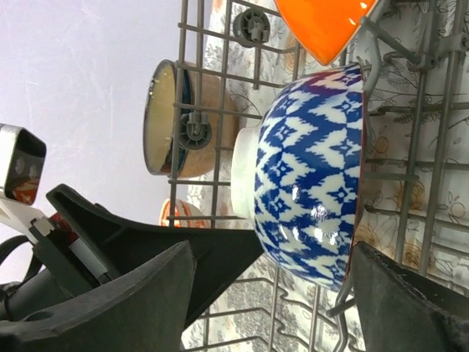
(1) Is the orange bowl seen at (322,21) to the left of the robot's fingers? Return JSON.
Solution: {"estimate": false}
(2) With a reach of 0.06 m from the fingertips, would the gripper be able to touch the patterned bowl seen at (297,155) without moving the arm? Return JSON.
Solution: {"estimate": true}
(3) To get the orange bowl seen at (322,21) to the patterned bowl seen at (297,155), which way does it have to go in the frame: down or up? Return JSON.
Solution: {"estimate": "down"}
